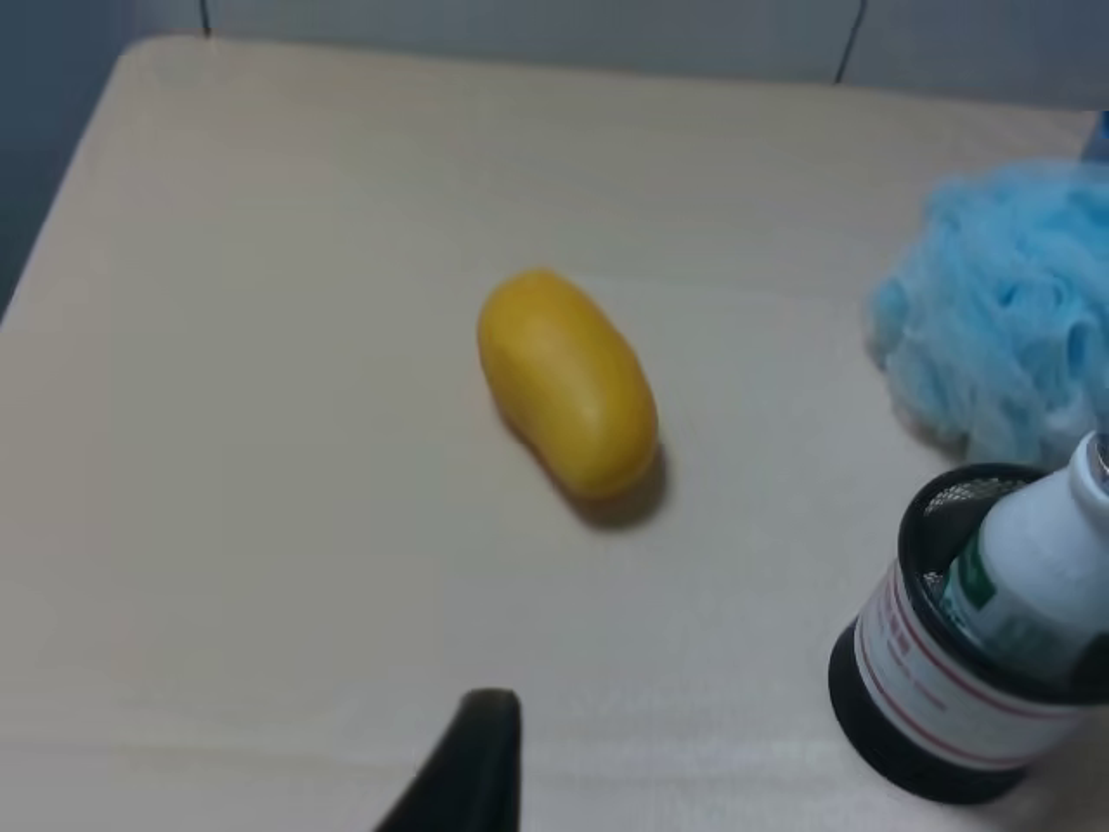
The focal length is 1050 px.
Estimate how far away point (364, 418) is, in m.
0.467
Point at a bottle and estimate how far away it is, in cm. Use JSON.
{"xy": [1037, 572], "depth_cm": 31.7}
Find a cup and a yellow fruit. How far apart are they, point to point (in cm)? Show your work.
Cup: pixel (964, 669), depth ≈ 32.5 cm
Yellow fruit: pixel (569, 383), depth ≈ 42.5 cm
Difference in the image plane ≈ 15.1 cm
Depth difference = 42.5 - 32.5 = 10.0 cm
Straight-line distance = sqrt(difference in the image plane^2 + depth difference^2) = sqrt(15.1^2 + 10.0^2) = 18.1 cm
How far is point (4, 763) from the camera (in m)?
0.361
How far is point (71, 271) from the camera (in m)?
0.503
